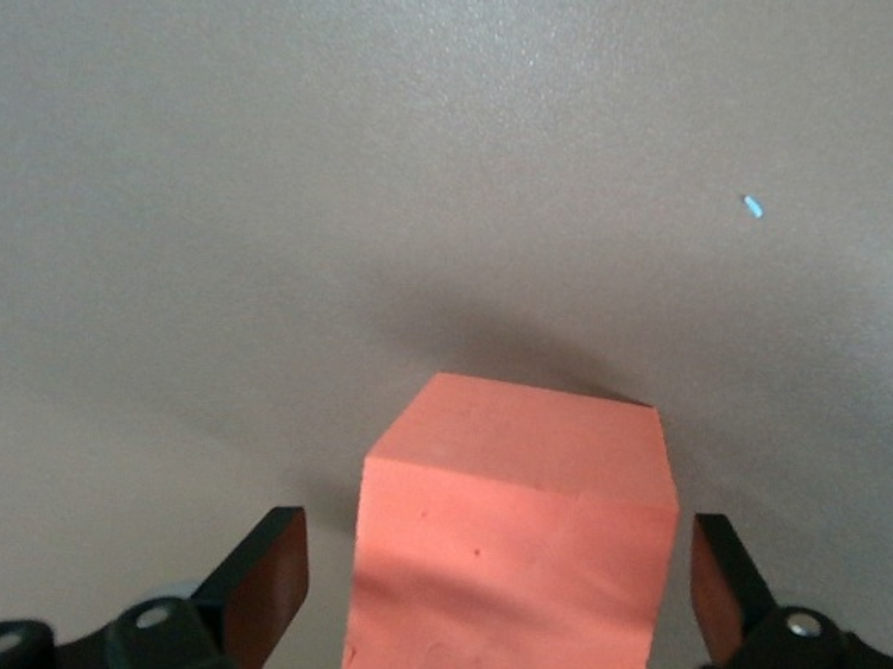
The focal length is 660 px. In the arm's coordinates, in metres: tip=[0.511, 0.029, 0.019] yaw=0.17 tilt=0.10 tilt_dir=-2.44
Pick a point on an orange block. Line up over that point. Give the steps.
Orange block: at (520, 509)
Spot straight below the gripper: (500, 545)
Error right in the image ≈ 0.009 m
Error up in the image ≈ 0.026 m
Image right, in the arm's axes = (cos(yaw), sin(yaw)) = (cos(0.17), sin(0.17)) = (0.986, 0.169)
Image up, in the arm's axes = (-sin(yaw), cos(yaw)) = (-0.169, 0.986)
Move = error right × image right + error up × image up = 0.009 × (0.986, 0.169) + 0.026 × (-0.169, 0.986) = (0.004, 0.027) m
Target = tip + move = (0.511, 0.029) + (0.004, 0.027) = (0.515, 0.056) m
Length of the move = √(0.004² + 0.027²) = 0.027 m
Already lined up (within 0.02 m)? 0.027 ≥ 0.02, so no
